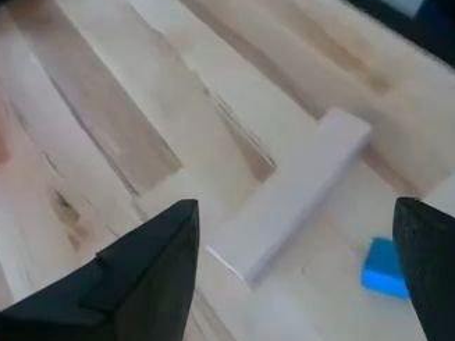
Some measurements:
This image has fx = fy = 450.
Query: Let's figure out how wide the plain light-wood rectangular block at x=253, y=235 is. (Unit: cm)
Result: 3.2 centimetres
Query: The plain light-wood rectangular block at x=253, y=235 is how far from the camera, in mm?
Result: 257 millimetres
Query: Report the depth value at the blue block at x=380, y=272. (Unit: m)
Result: 0.231 metres
